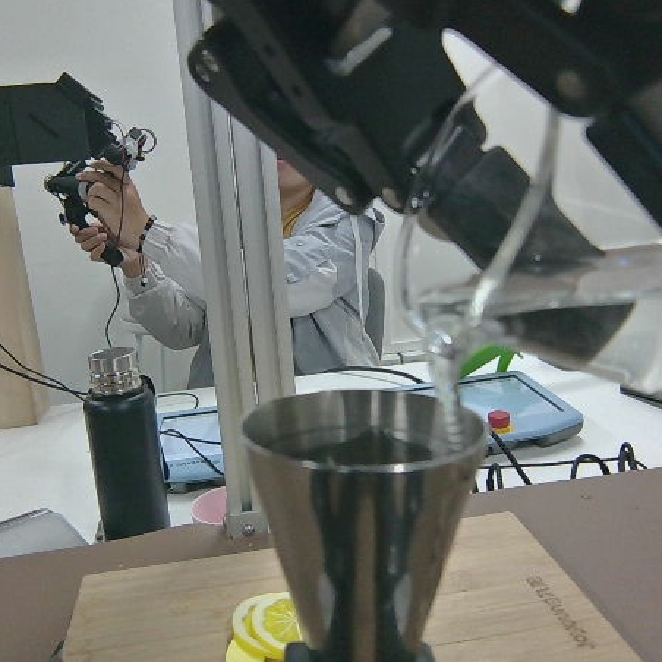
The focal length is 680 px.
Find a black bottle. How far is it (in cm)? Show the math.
Position in the image: (120, 402)
Edges: (91, 446), (157, 437)
Size in the image = √((157 − 91)² + (446 − 437)²) = 67 px
Real size ≈ 6.6 cm
Depth = focal length × real size ÷ size in the image = 680 × 6.6 ÷ 67 = 67.0 cm
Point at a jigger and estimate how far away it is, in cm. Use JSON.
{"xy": [361, 472], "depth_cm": 13.2}
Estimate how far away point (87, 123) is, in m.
1.063
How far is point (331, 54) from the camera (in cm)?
16.4
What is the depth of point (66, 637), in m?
0.433
